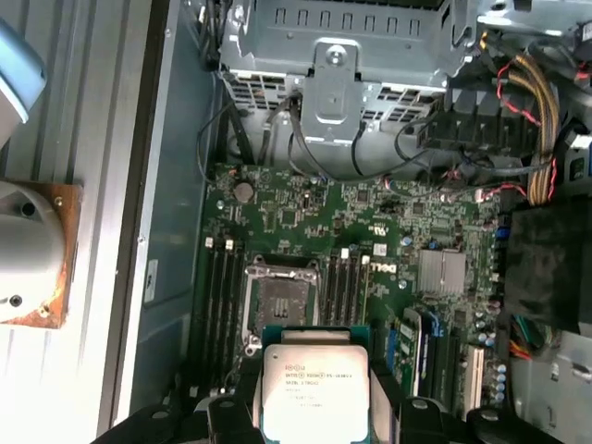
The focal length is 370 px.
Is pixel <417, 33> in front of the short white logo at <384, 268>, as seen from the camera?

Yes

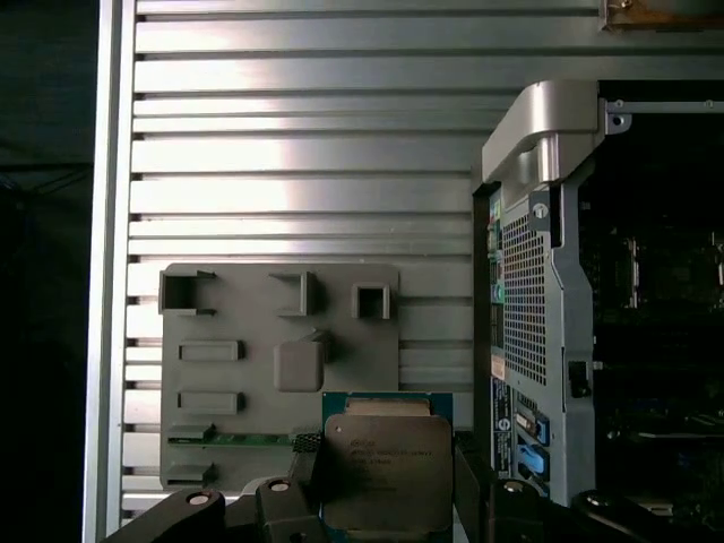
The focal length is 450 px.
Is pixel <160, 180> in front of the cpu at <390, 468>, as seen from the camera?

No

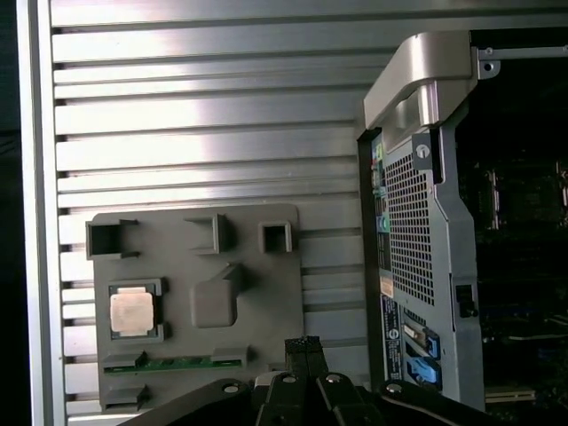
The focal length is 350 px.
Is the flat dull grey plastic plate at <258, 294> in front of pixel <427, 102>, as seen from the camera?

No

